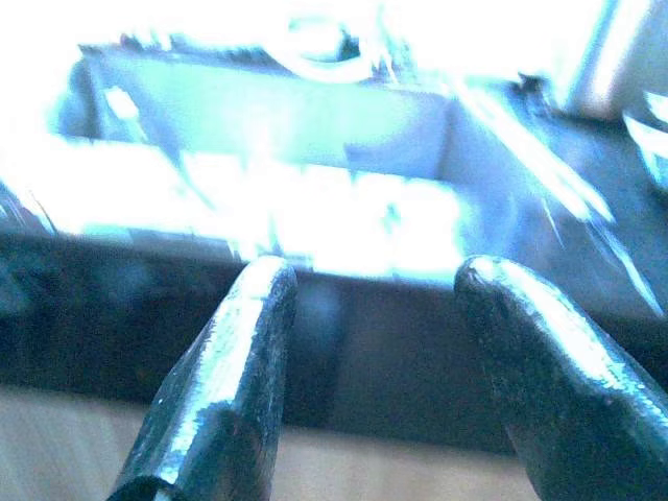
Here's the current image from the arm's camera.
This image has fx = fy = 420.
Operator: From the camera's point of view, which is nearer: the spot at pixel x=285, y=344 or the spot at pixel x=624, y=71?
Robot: The spot at pixel x=285, y=344 is nearer the lens.
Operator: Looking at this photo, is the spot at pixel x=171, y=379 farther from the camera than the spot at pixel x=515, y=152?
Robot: nope
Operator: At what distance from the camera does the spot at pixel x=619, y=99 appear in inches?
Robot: I'd say 15.2 inches.
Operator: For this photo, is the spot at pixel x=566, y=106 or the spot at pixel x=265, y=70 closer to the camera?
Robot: The spot at pixel x=566, y=106 is nearer.
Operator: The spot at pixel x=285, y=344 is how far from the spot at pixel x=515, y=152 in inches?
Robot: I get 12.7 inches.
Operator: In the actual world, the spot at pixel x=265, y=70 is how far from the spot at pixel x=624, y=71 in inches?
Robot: It's about 16.1 inches.
